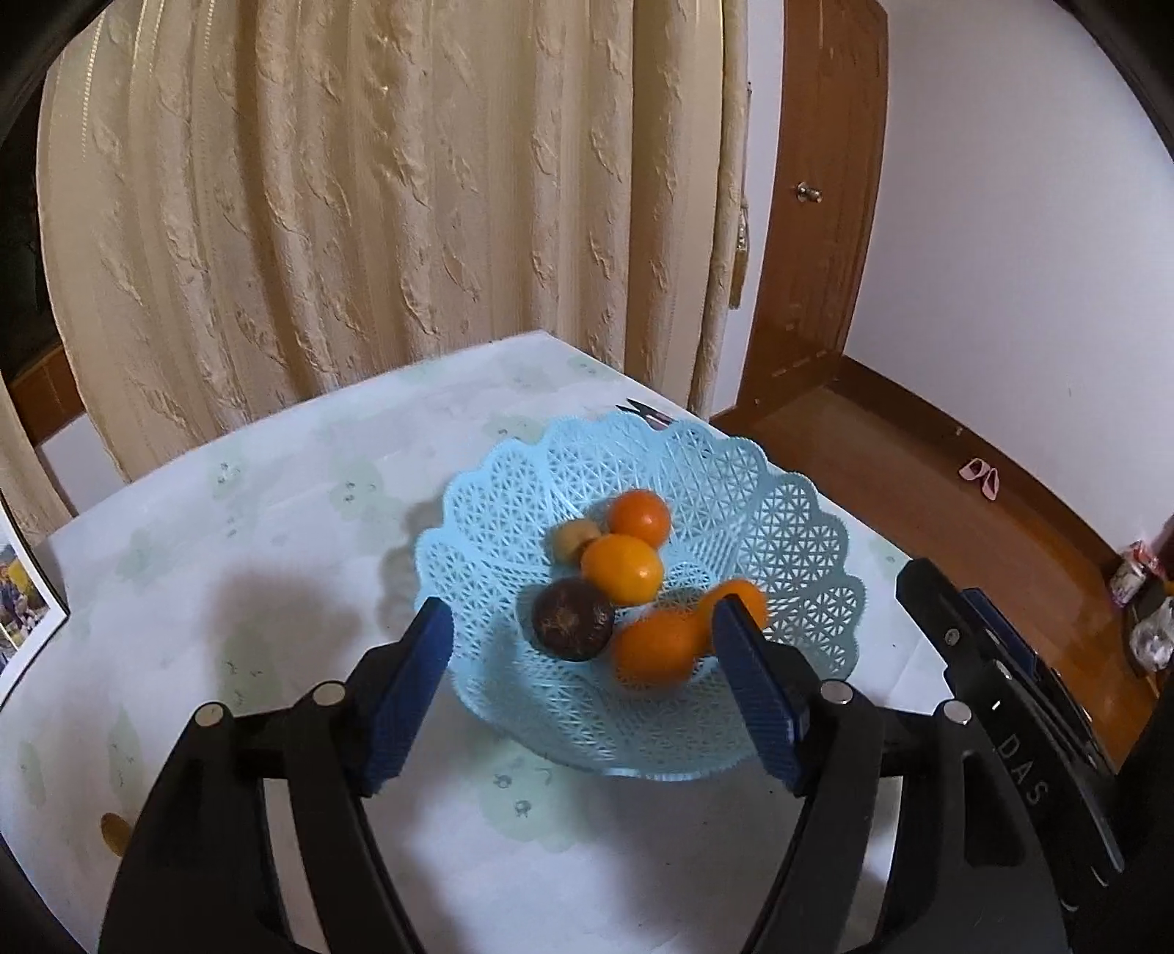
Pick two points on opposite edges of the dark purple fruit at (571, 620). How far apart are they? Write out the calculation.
Actual span ~ 4.1 cm
Edges: (564, 659), (580, 577)
Apparent span = sqrt((580 - 564)**2 + (659 - 577)**2) = 84 px
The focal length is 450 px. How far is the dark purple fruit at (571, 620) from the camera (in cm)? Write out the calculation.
Depth = focal length * actual span / apparent span = 450 * 4.1 / 84 = 22.0 cm
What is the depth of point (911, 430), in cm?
190.2
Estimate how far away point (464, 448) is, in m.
0.351
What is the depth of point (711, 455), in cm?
28.0
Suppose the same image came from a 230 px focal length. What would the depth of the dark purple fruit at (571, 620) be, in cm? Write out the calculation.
Depth = focal length * actual span / apparent span = 230 * 4.1 / 84 = 11.2 cm
